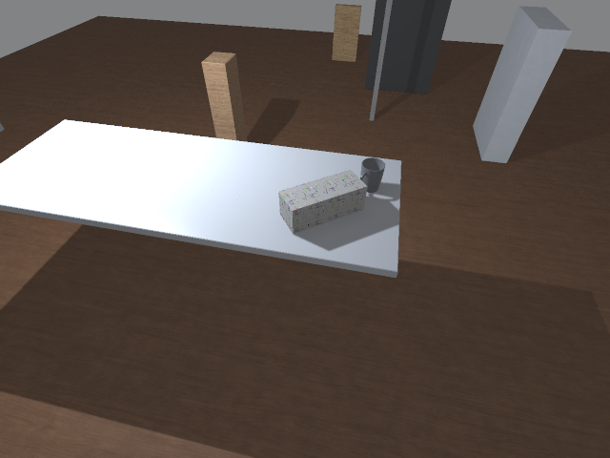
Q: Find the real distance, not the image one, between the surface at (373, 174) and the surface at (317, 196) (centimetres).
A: 23
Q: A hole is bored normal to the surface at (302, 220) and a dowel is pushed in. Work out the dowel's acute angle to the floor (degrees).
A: 0
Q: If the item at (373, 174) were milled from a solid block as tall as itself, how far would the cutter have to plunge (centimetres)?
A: 9
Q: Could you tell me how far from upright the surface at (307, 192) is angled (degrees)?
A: 90
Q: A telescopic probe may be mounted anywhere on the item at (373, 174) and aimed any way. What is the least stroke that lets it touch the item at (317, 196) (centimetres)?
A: 2
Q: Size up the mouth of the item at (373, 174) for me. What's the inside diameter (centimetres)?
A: 7
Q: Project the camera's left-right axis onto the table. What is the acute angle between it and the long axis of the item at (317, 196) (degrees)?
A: 26
